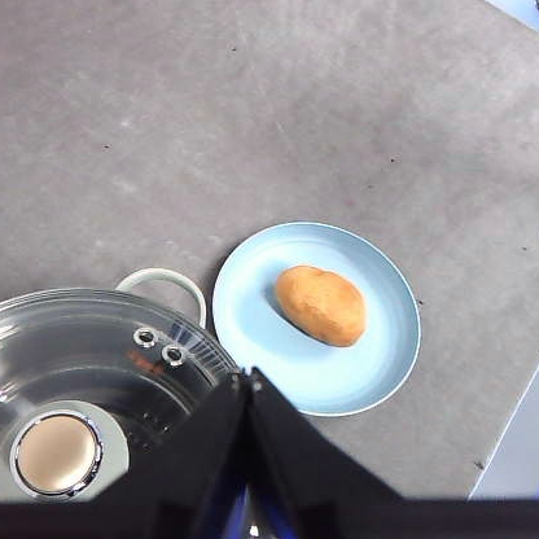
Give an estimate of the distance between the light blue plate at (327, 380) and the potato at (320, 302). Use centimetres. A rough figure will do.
around 8 centimetres
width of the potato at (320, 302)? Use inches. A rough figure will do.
around 2 inches
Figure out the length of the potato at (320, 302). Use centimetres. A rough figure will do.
around 9 centimetres
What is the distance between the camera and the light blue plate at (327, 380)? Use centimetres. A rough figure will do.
around 55 centimetres
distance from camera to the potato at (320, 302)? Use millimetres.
around 526 millimetres
